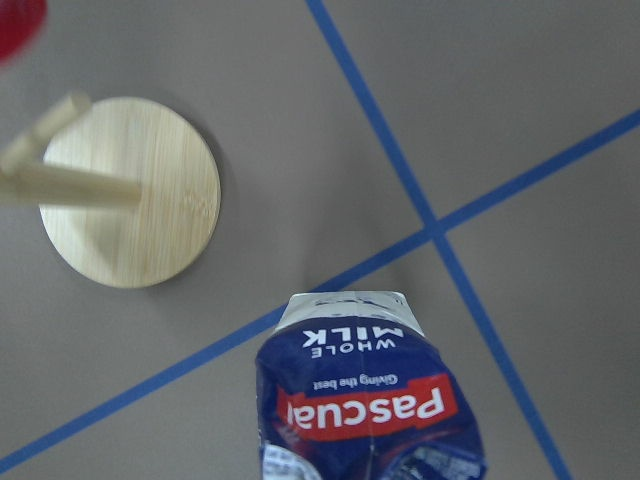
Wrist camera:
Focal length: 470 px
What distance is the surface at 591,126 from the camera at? about 31.5 cm
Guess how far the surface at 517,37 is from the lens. about 31.3 cm
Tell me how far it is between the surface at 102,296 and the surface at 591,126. about 36.2 cm
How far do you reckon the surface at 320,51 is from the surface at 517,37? about 13.3 cm
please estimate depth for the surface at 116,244 about 32.1 cm
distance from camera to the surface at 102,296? about 33.7 cm
